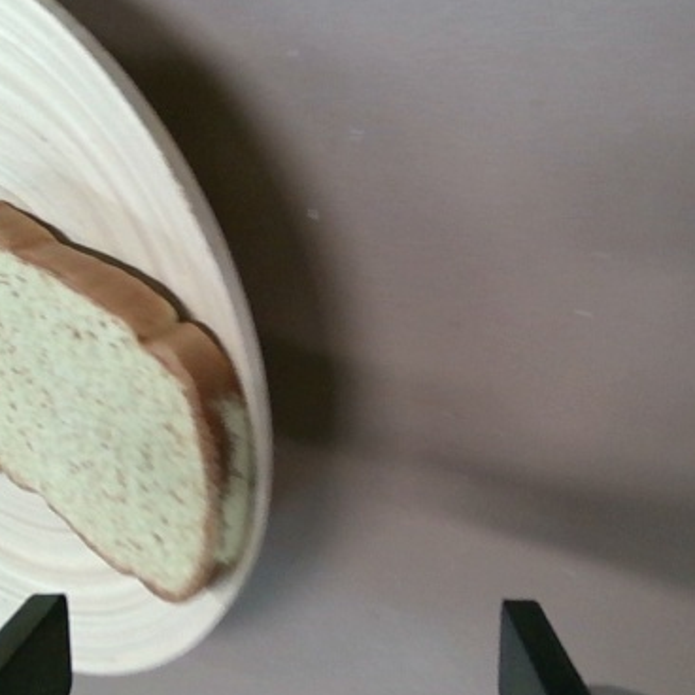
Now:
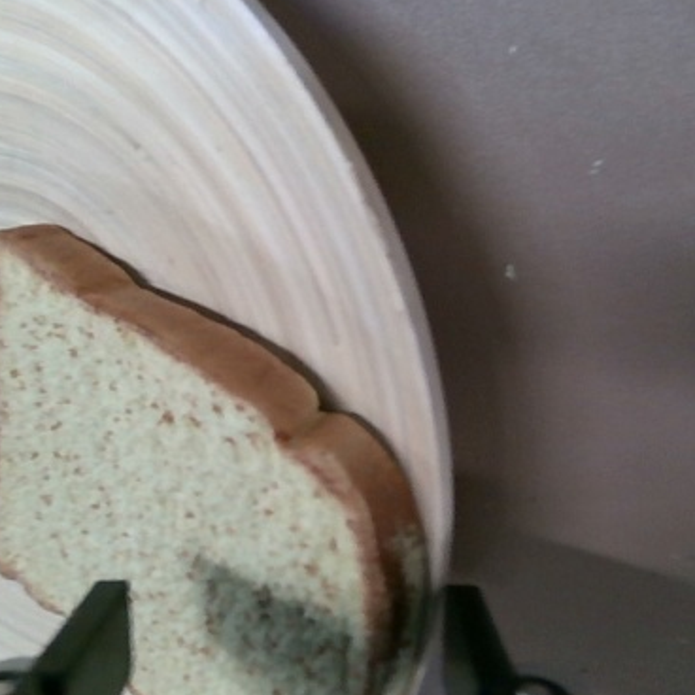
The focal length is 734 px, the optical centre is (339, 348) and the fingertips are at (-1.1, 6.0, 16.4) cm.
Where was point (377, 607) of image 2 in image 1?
[207, 447]
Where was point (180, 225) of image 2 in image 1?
[81, 196]
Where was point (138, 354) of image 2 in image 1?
[54, 290]
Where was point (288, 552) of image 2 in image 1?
[154, 418]
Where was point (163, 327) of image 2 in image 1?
[68, 270]
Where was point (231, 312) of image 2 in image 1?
[122, 257]
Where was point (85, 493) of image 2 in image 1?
[36, 397]
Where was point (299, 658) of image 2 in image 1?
[171, 491]
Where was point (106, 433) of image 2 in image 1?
[42, 350]
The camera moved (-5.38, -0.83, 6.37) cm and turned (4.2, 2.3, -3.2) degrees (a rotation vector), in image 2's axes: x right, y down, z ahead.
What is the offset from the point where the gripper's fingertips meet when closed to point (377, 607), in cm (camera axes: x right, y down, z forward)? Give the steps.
Match in image 1: (207, 447)
Lens distortion: small
With the camera's turn undone = (207, 447) rotated by (-4.2, -2.3, 3.2) degrees = (168, 495)
Disparity in x = 168 − 377 = -209 px
Pixels from centre = 168 − 339 = -171 px
Depth = (focal length × move right − pixels from centre × move ahead) ÷ disparity = (734 × (-5.38) − (-171) × 6.37) ÷ (-209) = (-3948.92 − (-1089.27)) ÷ (-209) = -2859.65 ÷ (-209) = 13.7 cm
Right of the camera = (x − centre x) × depth ÷ focal length = (377 − 339) × 13.7 ÷ 734 = 0.7 cm
Down from the camera = (y − centre y) × depth ÷ focal length = (607 − 348) × 13.7 ÷ 734 = 4.8 cm
Offset = (right, down, depth) − fingertips = (0.7, 4.8, 13.7) − (-1.1, 6.0, 16.4) = (1.8, -1.2, -2.7) cm
Between the fingers? maybe
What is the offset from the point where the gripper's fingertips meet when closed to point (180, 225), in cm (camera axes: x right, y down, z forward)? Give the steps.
Match in image 1: (81, 196)
Lens distortion: small
With the camera's turn undone = (81, 196) rotated by (-4.2, -2.3, 3.2) degrees = (59, 235)
Disparity in x = 59 − 180 = -121 px
Pixels from centre = 59 − 339 = -280 px
Depth = (focal length × move right − pixels from centre × move ahead) ÷ disparity = (734 × (-5.38) − (-280) × 6.37) ÷ (-121) = (-3948.92 − (-1783.6)) ÷ (-121) = -2165.32 ÷ (-121) = 17.9 cm
Right of the camera = (x − centre x) × depth ÷ focal length = (180 − 339) × 17.9 ÷ 734 = -3.9 cm
Down from the camera = (y − centre y) × depth ÷ focal length = (225 − 348) × 17.9 ÷ 734 = -3.0 cm
Offset = (right, down, depth) − fingertips = (-3.9, -3.0, 17.9) − (-1.1, 6.0, 16.4) = (-2.8, -9.0, 1.5) cm
Between the fingers? no
